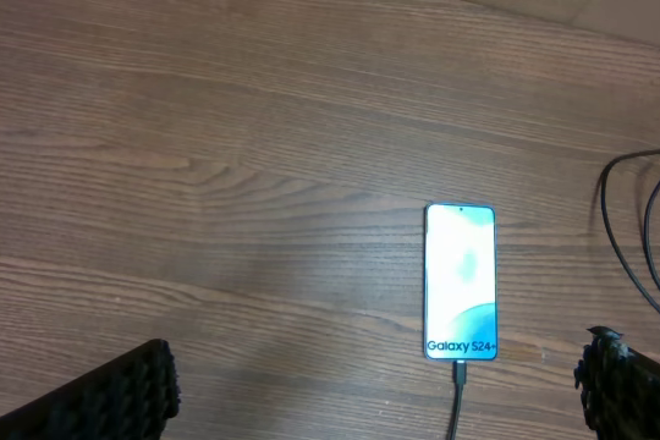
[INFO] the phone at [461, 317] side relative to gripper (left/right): Right.
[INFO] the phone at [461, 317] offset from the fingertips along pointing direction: 0.244 m.
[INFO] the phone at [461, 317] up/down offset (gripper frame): Down: 0.190 m.
